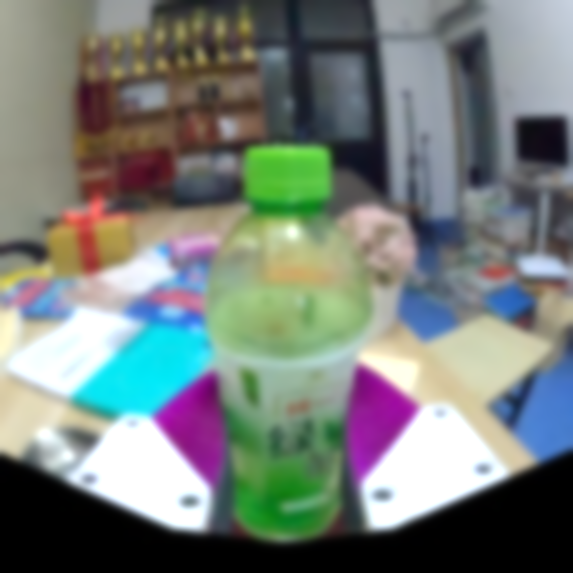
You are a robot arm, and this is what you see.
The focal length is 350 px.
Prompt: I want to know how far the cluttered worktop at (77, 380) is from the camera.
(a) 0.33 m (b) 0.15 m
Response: a

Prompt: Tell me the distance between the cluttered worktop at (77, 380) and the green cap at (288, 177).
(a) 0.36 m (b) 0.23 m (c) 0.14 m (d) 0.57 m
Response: a

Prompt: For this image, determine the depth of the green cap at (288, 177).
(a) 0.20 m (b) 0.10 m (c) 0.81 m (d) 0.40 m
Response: b

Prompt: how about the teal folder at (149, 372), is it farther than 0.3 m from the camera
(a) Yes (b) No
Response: a

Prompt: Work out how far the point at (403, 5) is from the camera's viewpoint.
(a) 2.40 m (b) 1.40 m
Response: a

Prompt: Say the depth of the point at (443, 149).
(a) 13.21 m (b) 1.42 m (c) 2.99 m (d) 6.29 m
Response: c

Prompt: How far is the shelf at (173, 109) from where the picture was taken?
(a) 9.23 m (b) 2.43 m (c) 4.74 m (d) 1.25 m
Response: b

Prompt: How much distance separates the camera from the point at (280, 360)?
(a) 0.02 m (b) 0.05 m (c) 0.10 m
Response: c

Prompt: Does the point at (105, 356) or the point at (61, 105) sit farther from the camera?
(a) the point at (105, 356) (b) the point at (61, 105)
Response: b

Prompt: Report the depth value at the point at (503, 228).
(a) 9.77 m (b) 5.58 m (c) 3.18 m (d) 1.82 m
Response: d

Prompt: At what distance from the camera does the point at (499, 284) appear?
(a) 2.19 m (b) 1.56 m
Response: b

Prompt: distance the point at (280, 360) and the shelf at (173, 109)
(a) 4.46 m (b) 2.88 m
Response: b

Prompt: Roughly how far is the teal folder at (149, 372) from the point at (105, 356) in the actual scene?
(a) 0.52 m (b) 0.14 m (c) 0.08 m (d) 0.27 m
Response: c

